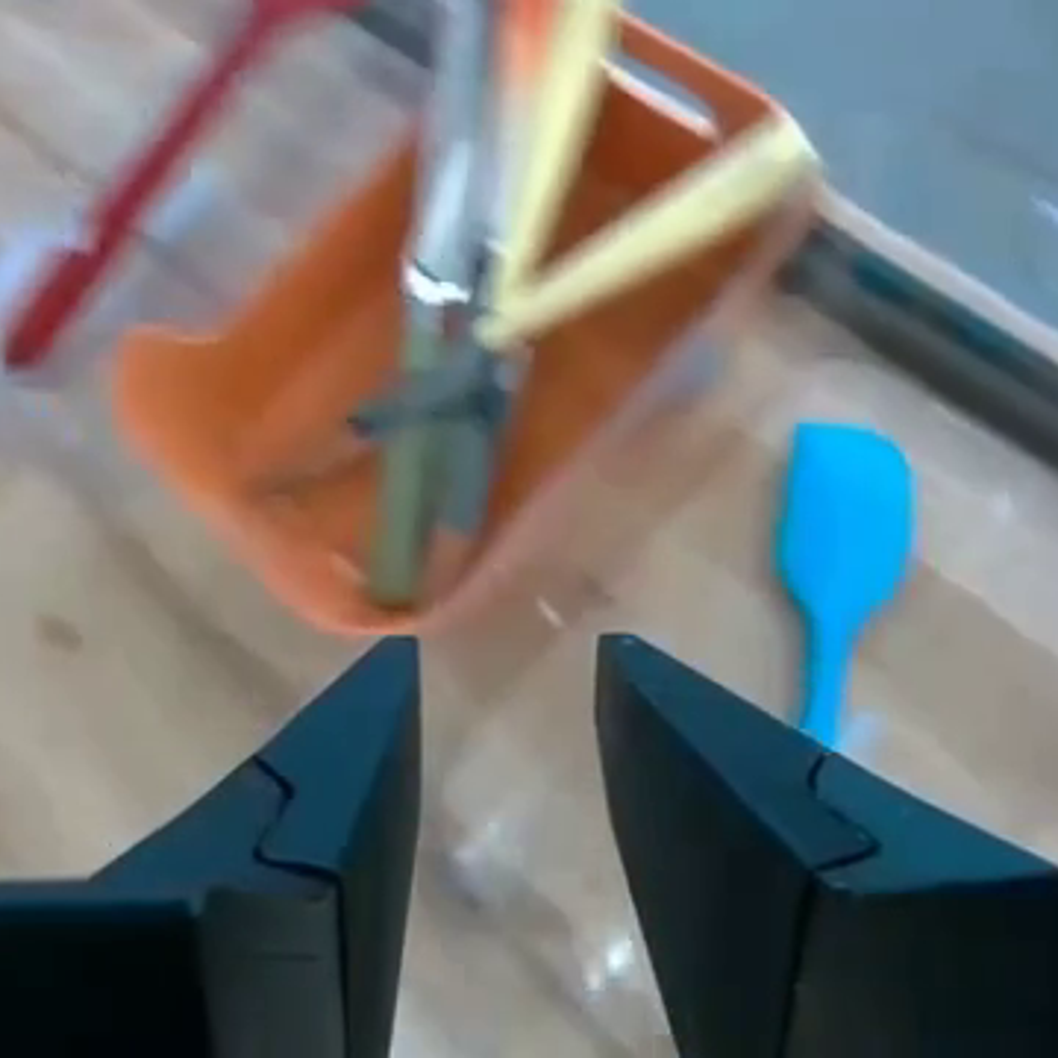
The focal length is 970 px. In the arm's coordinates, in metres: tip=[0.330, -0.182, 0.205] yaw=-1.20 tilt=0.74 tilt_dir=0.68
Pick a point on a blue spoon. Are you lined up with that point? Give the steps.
Blue spoon: at (839, 545)
Going straight down, the gripper lands at: (655, 802)
Offset right in the image: about 0.064 m
Offset up in the image: about 0.078 m
Image right, in the arm's axes = (cos(yaw), sin(yaw)) = (cos(-1.20), sin(-1.20)) = (0.362, -0.932)
Image up, in the arm's axes = (-sin(yaw), cos(yaw)) = (0.932, 0.362)
Move = offset right * image right + offset up * image up = 0.064 * (0.362, -0.932) + 0.078 * (0.932, 0.362) = (0.096, -0.031) m
New position = tip + move = (0.330, -0.182) + (0.096, -0.031) = (0.426, -0.213) m
Length of the move = sqrt(0.096^2 + (-0.031)^2) = 0.101 m
Lined up (within 0.02 m)? 0.101 >= 0.02, so no
